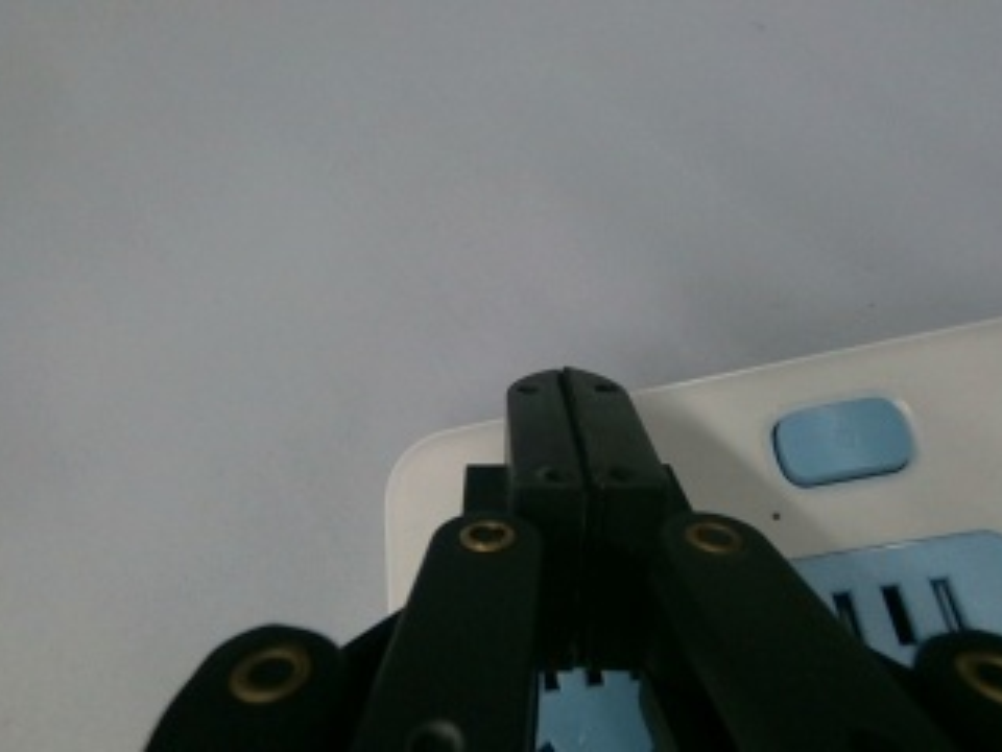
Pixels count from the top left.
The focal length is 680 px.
Operator: Camera distance of the strip at column 959, row 412 in inches? No need to be exact. Don't use digits.
Robot: Four inches
Operator: Does a 1 inch opening suffice to grasp the blue button at column 843, row 440 across its width?
Robot: Yes
Operator: Along the viewing direction, how far away is the blue button at column 843, row 440 in inches? No need to be exact. Don't use digits.
Robot: Four inches
